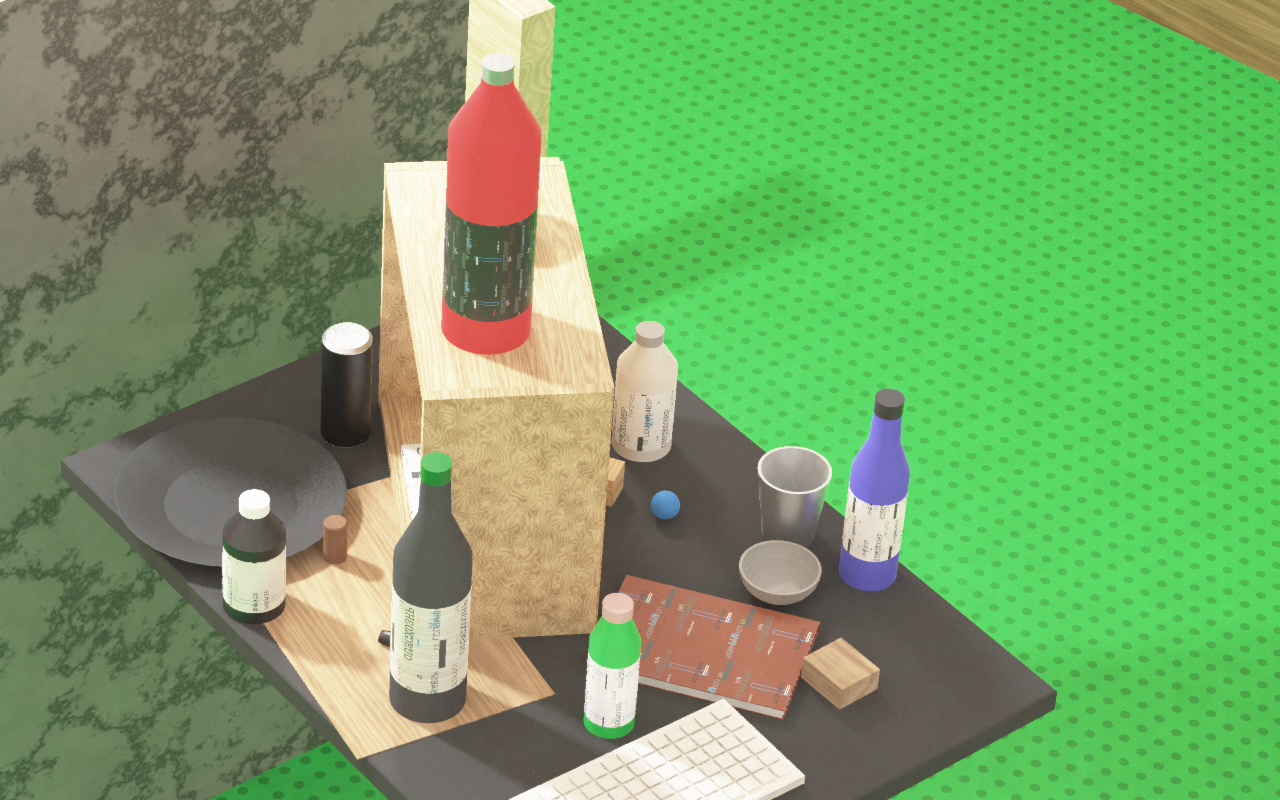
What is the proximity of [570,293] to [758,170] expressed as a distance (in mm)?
2095

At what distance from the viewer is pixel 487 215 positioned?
3.791 m

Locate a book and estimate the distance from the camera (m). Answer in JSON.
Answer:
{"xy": [718, 647], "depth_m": 4.033}

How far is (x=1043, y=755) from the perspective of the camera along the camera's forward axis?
5.089 metres

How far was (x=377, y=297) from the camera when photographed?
463.8 cm

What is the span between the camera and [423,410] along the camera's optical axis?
3.845 metres

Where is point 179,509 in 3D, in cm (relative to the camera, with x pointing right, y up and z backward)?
(-47.6, -11.3, -416.0)

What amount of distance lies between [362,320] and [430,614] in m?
0.856

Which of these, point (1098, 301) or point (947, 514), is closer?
point (947, 514)

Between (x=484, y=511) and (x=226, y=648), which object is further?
(x=226, y=648)

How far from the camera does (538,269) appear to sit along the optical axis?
4.007m

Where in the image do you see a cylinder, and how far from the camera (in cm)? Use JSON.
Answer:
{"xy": [335, 539], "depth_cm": 409.0}

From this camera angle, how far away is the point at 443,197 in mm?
4092

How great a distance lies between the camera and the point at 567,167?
6022mm

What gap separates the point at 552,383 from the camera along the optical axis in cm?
386.6

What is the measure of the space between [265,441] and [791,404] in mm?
1501

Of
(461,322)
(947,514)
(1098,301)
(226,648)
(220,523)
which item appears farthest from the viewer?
(1098,301)

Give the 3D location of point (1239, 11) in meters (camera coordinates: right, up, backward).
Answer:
(0.940, 0.609, -6.308)

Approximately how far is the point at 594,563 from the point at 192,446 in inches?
19.55
